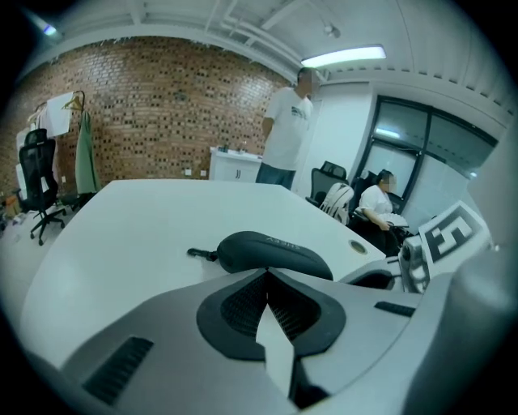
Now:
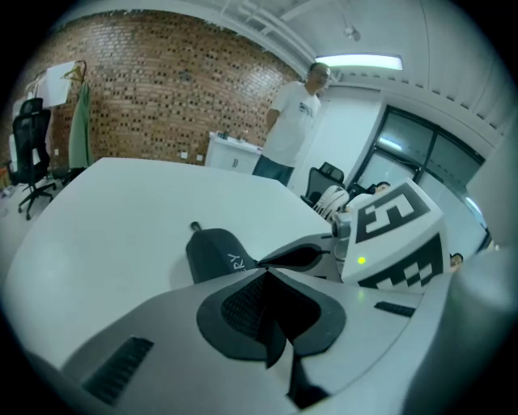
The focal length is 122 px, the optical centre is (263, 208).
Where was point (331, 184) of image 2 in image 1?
[334, 182]
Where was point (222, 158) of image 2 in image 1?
[225, 171]
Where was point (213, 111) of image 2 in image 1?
[211, 127]
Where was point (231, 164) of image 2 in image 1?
[234, 175]
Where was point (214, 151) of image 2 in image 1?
[216, 165]
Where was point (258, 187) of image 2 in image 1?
[262, 194]
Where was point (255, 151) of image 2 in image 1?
[256, 160]
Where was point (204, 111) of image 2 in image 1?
[202, 128]
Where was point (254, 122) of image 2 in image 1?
[251, 132]
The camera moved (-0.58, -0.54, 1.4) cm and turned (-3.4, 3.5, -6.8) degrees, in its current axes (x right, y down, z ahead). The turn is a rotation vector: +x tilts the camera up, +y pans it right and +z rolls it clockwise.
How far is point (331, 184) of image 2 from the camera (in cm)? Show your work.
In image 1: (334, 182)
Lens distortion: too large to triangulate
Estimated depth ≈ 130.3 cm
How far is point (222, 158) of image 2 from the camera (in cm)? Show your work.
In image 1: (225, 171)
Lens distortion: small
Corrected for the turn = (225, 171) rotated by (3.4, -3.5, 6.8) degrees = (221, 157)
Shift in x = 221 - 222 = -1 px, too small to triangulate
Estimated depth ≈ 148.3 cm
